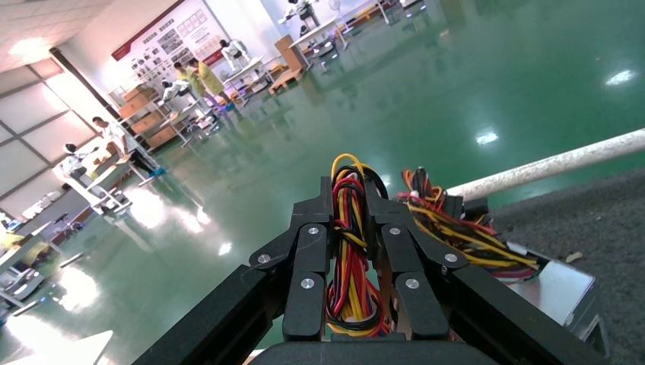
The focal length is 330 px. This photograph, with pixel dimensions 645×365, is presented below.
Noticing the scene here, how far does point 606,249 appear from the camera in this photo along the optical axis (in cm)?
42.8

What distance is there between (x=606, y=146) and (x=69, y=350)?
195.4cm

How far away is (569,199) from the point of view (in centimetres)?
50.6

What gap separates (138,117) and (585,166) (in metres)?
9.361

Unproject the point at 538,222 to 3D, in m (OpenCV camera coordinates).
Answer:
(0.328, 0.057, 0.507)

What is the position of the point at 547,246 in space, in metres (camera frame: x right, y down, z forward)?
(0.319, 0.088, 0.472)

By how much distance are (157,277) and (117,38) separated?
6865 millimetres

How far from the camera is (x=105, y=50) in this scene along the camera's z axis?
24.652ft

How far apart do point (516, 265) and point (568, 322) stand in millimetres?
61

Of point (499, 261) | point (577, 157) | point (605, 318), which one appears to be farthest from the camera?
point (577, 157)

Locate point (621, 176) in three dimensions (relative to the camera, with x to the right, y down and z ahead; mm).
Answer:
(443, -14, 491)

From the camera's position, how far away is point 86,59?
7.555 metres

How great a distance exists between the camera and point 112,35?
737.4 cm

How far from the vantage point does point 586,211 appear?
18.93 inches

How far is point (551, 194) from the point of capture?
530 mm

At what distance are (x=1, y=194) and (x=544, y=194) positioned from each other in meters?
8.220

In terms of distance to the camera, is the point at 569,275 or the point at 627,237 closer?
the point at 569,275

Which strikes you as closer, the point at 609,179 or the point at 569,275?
the point at 569,275

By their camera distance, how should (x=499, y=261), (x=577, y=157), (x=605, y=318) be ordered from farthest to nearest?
(x=577, y=157) > (x=605, y=318) > (x=499, y=261)

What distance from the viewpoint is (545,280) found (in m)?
0.285

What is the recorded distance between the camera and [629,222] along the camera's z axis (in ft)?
1.436

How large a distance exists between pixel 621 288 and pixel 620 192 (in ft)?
0.536
